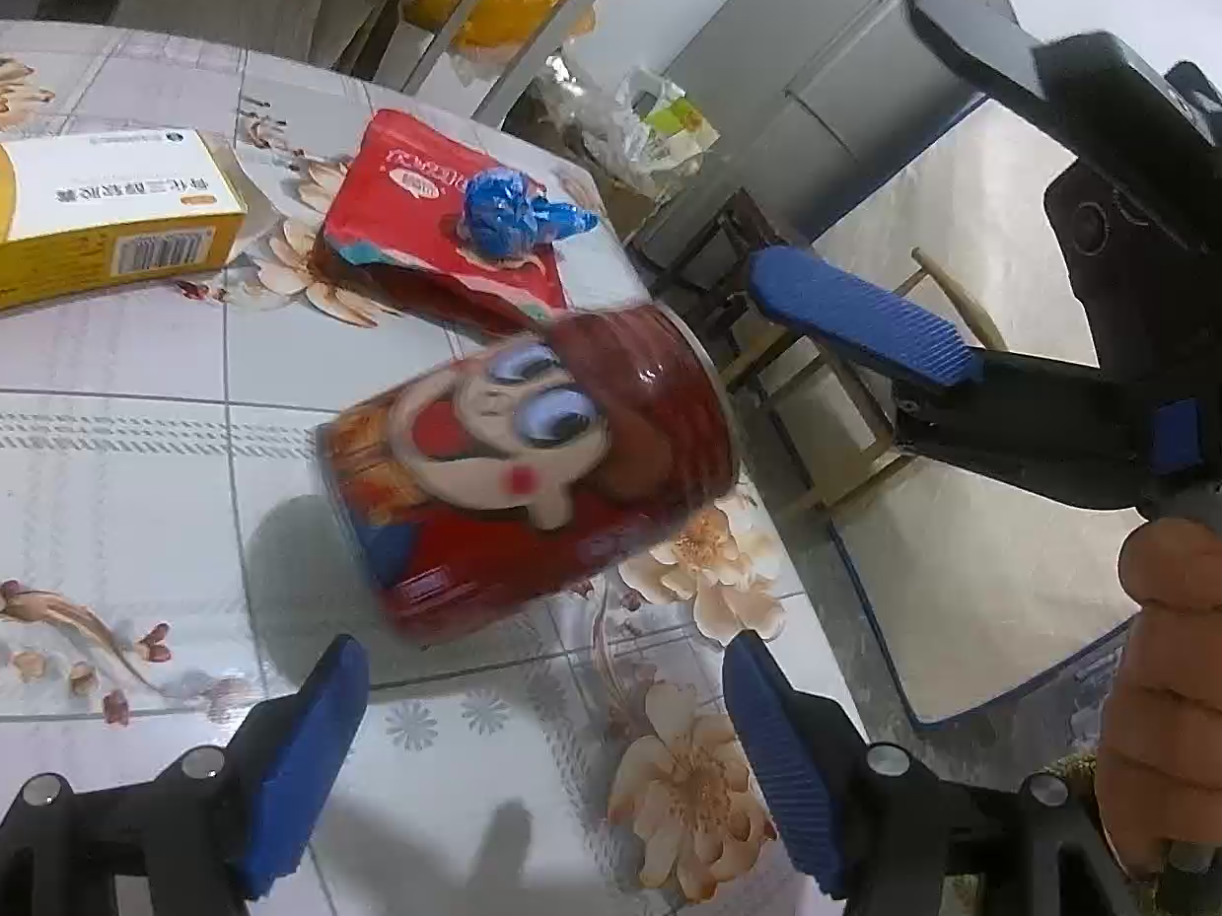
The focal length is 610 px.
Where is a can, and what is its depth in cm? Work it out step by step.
Location: (536, 461)
Edges: (354, 545), (717, 377)
Apparent span = √((717 − 354)² + (545 − 377)²) = 400 px
True span ≈ 8.8 cm
Depth = focal length × true span / apparent span = 610 × 8.8 / 400 = 13.4 cm
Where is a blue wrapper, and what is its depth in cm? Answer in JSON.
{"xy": [503, 221], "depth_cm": 30.4}
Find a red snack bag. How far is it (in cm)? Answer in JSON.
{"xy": [394, 216], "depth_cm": 28.6}
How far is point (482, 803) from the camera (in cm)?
15.2
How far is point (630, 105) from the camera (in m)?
1.80
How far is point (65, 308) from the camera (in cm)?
15.0
